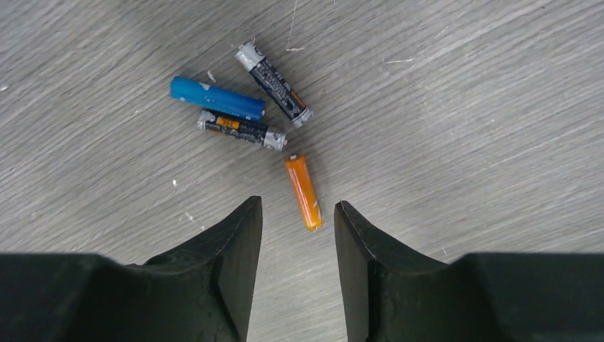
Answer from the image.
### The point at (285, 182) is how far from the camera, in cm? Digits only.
16.6

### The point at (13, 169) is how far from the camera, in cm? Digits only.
16.9

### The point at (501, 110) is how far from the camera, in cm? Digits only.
14.6

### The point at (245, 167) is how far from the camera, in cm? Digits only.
16.3

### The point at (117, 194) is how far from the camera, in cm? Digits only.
17.4

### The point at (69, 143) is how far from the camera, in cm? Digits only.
16.1

